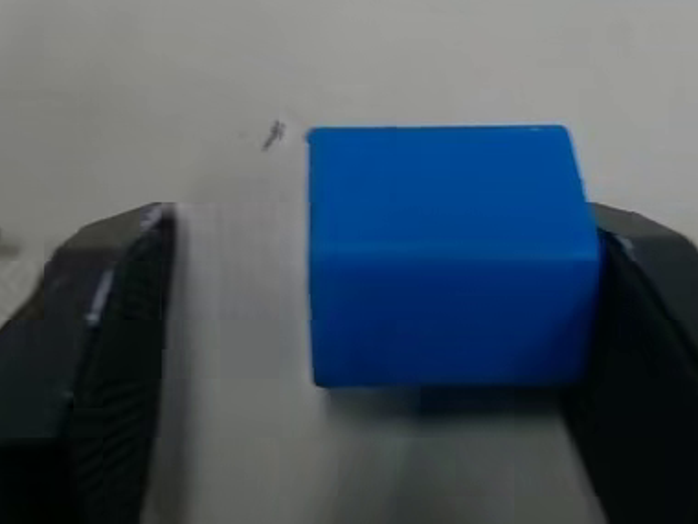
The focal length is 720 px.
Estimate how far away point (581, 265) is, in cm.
7.4
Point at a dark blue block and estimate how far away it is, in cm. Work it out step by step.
Position in the image: (449, 254)
Endpoints: (309, 256), (599, 256)
Span in pixels = 599 - 309 = 290 px
True span: about 3.0 cm
Distance from the camera = focal length * true span / span in pixels = 720 * 3.0 / 290 = 7.4 cm
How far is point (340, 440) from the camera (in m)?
0.086
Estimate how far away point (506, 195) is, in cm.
7.8
